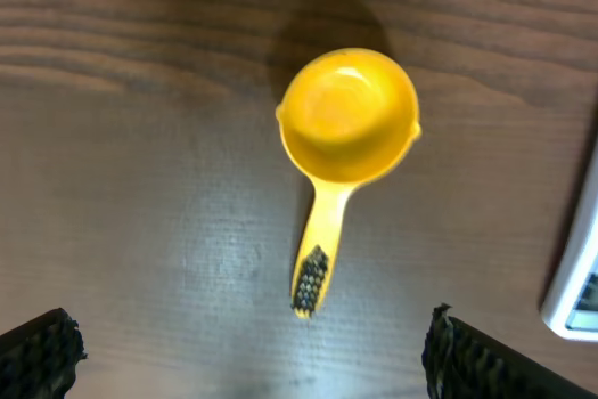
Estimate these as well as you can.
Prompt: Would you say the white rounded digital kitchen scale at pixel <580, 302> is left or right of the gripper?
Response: Right, that's it.

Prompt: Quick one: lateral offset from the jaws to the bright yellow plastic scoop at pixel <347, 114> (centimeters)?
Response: 5 cm right.

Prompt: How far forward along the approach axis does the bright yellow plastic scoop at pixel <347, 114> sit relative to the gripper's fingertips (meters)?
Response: 0.13 m from the fingertips.

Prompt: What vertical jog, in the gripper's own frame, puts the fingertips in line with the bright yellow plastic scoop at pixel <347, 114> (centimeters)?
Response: The up/down offset of the bright yellow plastic scoop at pixel <347, 114> from the tool axis, in the gripper frame, is 3 cm up.

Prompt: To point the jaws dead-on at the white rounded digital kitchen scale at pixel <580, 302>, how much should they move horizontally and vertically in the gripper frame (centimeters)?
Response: The gripper should go 18 cm right and 7 cm down.

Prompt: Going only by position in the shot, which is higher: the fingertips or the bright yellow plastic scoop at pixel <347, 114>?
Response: The bright yellow plastic scoop at pixel <347, 114> is higher in the shot.

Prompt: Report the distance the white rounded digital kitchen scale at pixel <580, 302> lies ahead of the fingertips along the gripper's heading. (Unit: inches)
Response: About 4 in along the axis.

